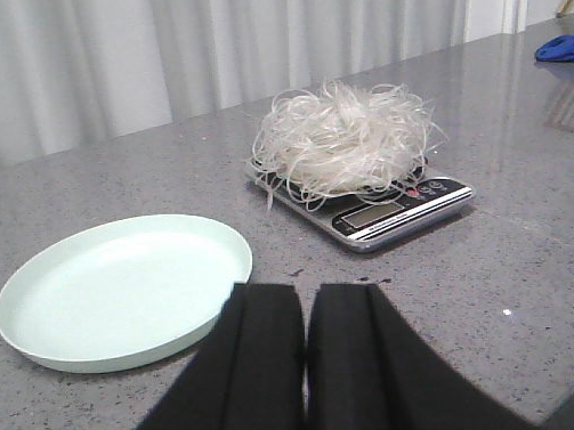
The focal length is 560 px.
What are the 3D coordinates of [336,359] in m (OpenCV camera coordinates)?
(0.008, 0.023, 0.092)

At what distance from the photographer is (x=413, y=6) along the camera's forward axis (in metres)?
1.017

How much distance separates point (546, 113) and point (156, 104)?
0.534 meters

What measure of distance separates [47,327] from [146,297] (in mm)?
70

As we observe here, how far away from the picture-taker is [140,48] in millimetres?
765

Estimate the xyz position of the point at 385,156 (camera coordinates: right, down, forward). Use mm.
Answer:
(84, -50, 474)

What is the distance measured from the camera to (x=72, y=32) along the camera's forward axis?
74.1 centimetres

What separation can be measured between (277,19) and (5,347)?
654mm

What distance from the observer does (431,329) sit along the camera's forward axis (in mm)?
377

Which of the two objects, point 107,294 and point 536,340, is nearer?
point 536,340

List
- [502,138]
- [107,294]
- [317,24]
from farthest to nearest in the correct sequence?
[317,24]
[502,138]
[107,294]

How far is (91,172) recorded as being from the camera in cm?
67.6

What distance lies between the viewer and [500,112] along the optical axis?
74.3 cm

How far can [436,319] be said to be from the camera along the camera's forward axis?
1.262ft

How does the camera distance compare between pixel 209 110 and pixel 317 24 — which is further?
pixel 317 24

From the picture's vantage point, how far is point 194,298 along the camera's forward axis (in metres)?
0.426

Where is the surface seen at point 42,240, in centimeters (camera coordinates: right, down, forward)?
(-22.7, 2.3, 53.7)

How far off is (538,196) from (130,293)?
14.87 inches

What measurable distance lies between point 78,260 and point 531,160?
467 mm

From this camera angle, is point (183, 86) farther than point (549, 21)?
No

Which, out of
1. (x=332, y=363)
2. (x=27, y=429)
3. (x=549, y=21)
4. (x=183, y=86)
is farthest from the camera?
(x=549, y=21)

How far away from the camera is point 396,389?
0.078 m
